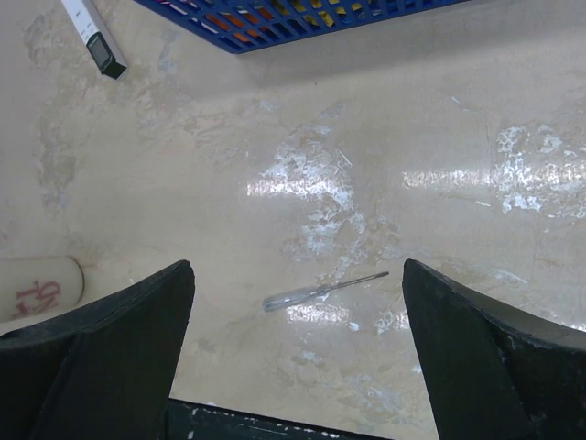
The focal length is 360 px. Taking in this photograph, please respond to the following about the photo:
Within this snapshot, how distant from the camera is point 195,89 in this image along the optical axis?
0.434 m

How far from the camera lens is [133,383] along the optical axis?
0.317 feet

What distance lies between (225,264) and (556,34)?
38.3 cm

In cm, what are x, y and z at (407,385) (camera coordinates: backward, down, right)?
(-34.3, 15.3, 10.3)

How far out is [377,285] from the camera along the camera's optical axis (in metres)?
0.353

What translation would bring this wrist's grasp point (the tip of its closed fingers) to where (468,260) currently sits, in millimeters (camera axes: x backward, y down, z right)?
(-175, 14, 154)

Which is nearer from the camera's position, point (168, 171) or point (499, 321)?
point (499, 321)

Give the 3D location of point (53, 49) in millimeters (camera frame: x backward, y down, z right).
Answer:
(-527, -260, -366)

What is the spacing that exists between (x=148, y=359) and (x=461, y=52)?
354mm

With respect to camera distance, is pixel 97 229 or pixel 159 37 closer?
pixel 159 37

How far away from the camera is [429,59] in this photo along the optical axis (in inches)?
13.28

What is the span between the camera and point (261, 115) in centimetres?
40.1

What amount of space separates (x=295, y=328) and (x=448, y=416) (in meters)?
0.291

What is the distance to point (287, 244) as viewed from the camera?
38.8cm

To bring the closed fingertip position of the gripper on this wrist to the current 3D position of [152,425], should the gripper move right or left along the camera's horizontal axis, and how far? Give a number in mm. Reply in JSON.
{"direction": "left", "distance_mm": 44}

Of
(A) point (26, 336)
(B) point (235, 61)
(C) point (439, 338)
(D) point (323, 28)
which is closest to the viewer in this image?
(A) point (26, 336)

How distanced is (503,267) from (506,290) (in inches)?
0.79

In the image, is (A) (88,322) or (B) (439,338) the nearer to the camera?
(A) (88,322)

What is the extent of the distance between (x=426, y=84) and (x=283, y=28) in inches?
6.01

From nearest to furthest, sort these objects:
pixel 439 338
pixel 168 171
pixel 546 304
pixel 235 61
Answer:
1. pixel 439 338
2. pixel 546 304
3. pixel 235 61
4. pixel 168 171

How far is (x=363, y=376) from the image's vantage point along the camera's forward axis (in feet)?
1.174

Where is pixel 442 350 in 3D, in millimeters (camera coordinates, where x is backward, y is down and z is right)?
(-106, 37, 42)

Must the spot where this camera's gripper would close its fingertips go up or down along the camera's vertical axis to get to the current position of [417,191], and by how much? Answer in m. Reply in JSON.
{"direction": "up", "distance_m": 0.050}

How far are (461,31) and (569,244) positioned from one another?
0.690ft

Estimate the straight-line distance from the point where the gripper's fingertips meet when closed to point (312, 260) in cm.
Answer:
23.0

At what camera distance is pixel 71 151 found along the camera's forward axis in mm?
510

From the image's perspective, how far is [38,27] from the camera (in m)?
0.539
